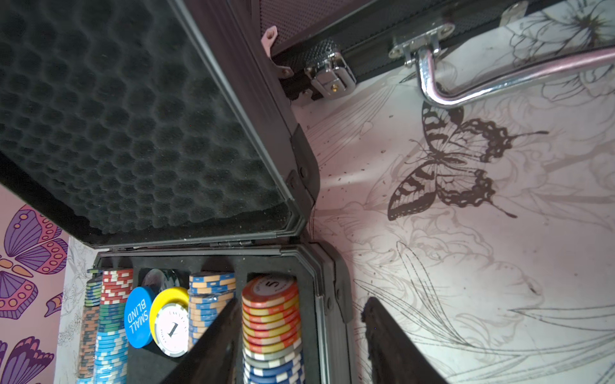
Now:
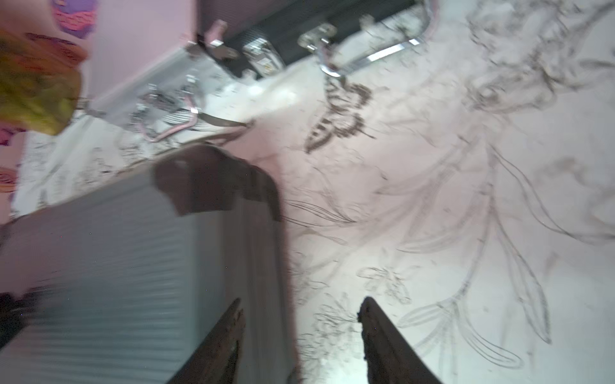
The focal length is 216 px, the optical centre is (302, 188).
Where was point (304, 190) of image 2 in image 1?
[383, 273]
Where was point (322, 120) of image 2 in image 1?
[416, 171]
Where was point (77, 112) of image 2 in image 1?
hidden
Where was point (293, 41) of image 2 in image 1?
[379, 51]
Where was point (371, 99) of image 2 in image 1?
[509, 149]
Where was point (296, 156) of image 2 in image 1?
[372, 219]
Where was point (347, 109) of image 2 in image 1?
[462, 161]
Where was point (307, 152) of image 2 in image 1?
[391, 216]
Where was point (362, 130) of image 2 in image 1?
[491, 199]
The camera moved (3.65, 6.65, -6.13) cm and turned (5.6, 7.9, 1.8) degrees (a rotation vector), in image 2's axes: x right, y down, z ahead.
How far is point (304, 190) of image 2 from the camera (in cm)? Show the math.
Same point in image 1: (383, 273)
Lens distortion: small
Without the rotation = (383, 273) rotated by (-5.6, -7.9, -1.8) degrees = (356, 292)
Disparity in y = 292 − 190 = 102 px
Pixels from centre = 292 − 188 = 104 px
Depth = (focal length × move down − pixels from centre × move ahead) ÷ disparity = (216 × 6.65 − 104 × (-6.13)) ÷ 102 = (1436.4 − (-637.52)) ÷ 102 = 2073.92 ÷ 102 = 20.3 cm
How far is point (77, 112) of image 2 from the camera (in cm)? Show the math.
Same point in image 1: hidden, so can't triangulate
Estimated depth ≈ 44.4 cm
